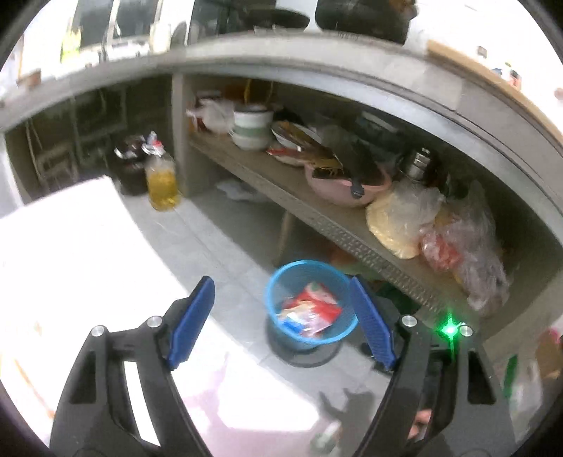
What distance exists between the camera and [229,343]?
0.592 feet

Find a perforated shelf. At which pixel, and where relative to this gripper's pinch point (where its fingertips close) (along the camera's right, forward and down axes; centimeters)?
[338, 229], offset (13.9, 40.3, -2.0)

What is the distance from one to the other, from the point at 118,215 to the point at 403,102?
494 mm

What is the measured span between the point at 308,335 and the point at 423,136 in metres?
0.76

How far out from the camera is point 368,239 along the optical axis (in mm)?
501

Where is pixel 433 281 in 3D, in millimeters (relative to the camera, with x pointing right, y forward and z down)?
(363, 417, 140)

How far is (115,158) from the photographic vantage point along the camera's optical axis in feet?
2.82

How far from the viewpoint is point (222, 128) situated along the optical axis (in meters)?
0.84

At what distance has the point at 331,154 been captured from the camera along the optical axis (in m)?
0.57

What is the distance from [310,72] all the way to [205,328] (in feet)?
1.48

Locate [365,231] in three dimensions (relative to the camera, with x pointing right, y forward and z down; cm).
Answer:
(21.0, 52.3, 2.1)

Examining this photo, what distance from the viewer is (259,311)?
0.70 metres

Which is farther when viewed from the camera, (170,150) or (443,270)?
(170,150)

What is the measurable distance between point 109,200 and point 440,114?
1.870 feet

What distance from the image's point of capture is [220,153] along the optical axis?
0.78 m

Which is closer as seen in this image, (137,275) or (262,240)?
(137,275)

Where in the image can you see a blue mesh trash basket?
(273, 287)

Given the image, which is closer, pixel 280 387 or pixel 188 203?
pixel 280 387

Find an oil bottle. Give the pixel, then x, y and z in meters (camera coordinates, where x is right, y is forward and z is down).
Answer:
(162, 179), at (-0.587, 0.918, -0.211)

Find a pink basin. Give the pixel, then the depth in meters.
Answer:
(343, 188), 0.518 meters

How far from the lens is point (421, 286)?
16.38 inches
